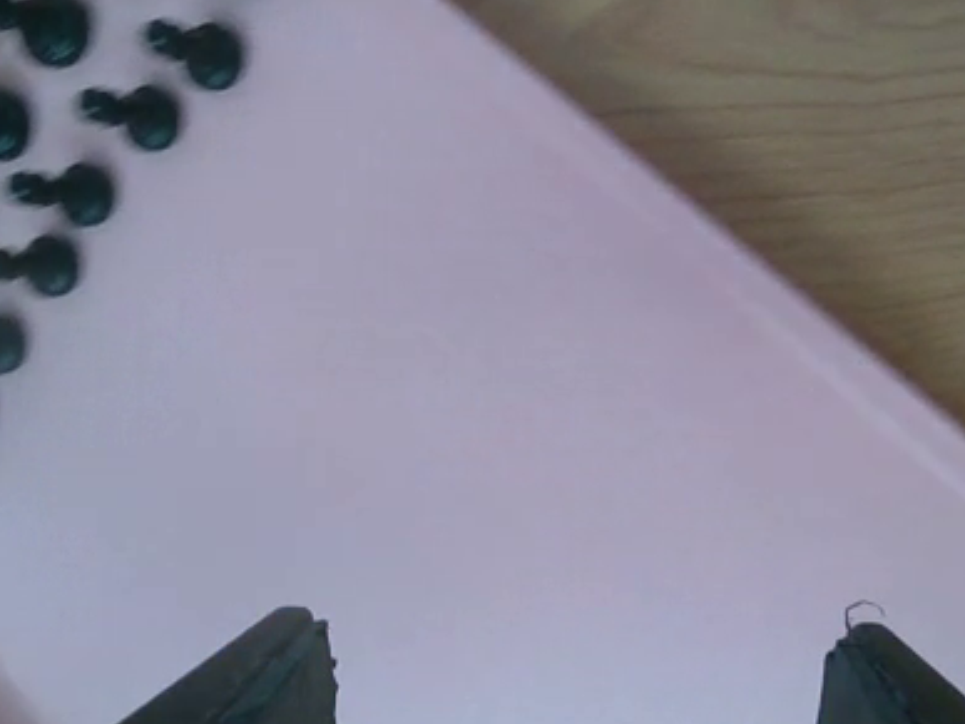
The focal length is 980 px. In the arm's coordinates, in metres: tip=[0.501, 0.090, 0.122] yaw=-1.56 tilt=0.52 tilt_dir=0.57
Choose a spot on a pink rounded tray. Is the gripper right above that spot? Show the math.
Pink rounded tray: at (401, 364)
Going straight down, the gripper lands at: (742, 487)
Error right in the image: about -0.077 m
Error up in the image: about 0.023 m
Image right, in the arm's axes = (cos(yaw), sin(yaw)) = (cos(-1.56), sin(-1.56)) = (0.011, -1.000)
Image up, in the arm's axes = (-sin(yaw), cos(yaw)) = (1.000, 0.011)
Move = error right * image right + error up * image up = -0.077 * (0.011, -1.000) + 0.023 * (1.000, 0.011) = (0.022, 0.077) m
Target = tip + move = (0.501, 0.090) + (0.022, 0.077) = (0.523, 0.167) m
Distance to move = sqrt(0.022^2 + 0.077^2) = 0.080 m
Lined up (within 0.02 m)? 0.080 >= 0.02, so no
